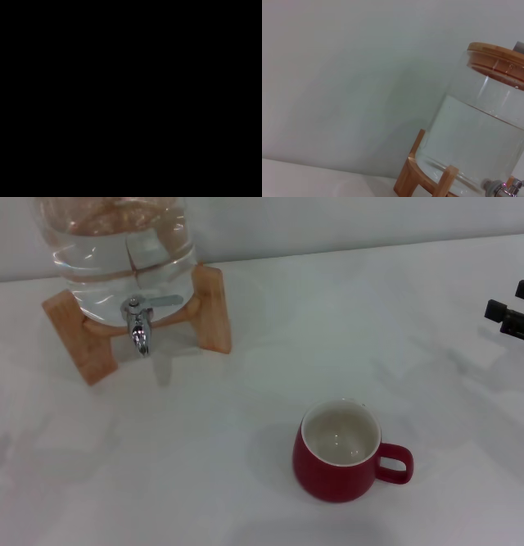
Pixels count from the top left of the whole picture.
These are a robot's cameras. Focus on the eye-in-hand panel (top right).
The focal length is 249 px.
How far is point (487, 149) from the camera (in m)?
0.36
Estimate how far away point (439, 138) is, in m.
0.39
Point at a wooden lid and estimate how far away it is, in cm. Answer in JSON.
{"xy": [497, 55], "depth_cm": 34.0}
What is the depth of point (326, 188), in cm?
43.0
